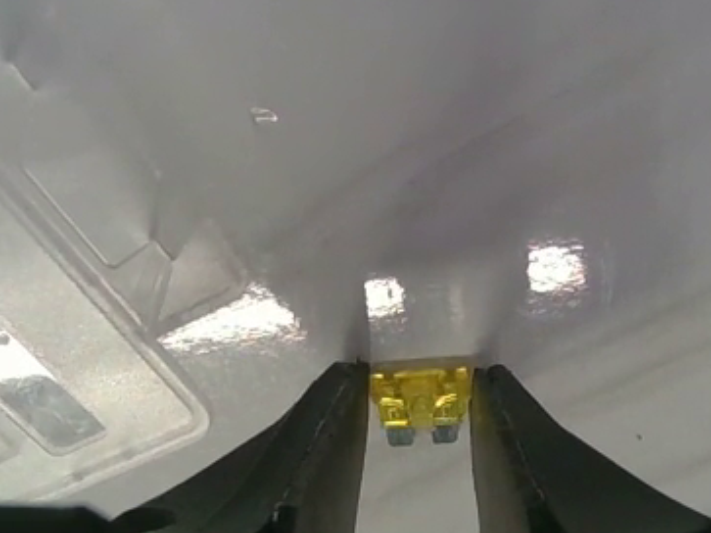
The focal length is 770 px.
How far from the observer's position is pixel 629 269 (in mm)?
136

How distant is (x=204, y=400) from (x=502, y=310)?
0.062 m

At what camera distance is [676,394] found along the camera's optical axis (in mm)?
152

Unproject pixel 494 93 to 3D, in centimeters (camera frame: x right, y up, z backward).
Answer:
(2.2, 2.7, -11.9)

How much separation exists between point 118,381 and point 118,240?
33mm

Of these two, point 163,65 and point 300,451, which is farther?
point 163,65

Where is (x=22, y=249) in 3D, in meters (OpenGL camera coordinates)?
(-0.057, 0.003, -0.139)

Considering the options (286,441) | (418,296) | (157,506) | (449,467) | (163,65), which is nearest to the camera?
(157,506)

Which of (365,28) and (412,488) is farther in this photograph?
(412,488)

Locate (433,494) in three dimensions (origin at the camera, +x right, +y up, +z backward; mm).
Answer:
(18, -51, -170)

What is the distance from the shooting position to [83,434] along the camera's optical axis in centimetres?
16.3

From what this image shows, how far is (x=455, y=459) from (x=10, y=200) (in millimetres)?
99

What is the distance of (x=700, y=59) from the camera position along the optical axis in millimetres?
115

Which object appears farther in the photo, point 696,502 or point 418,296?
point 696,502

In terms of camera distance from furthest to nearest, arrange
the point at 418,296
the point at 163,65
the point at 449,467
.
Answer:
1. the point at 449,467
2. the point at 418,296
3. the point at 163,65

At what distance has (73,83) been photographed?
0.122 meters

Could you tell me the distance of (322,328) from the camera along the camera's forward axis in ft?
0.478

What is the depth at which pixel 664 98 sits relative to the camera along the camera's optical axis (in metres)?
0.118

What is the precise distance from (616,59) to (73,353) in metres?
0.111

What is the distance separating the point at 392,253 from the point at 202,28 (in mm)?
48

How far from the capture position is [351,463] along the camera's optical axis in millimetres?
119

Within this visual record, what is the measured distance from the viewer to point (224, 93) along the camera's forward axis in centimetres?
12.1

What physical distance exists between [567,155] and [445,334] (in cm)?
4.1
